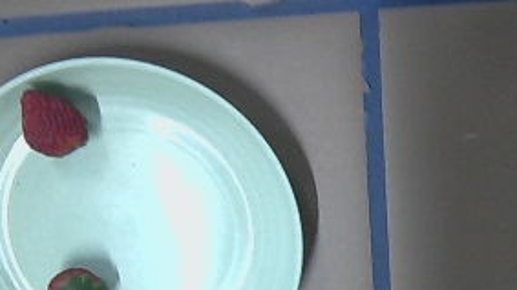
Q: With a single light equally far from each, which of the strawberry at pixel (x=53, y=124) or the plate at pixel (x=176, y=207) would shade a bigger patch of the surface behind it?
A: The plate.
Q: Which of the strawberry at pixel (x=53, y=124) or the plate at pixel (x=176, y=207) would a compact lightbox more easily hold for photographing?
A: The strawberry.
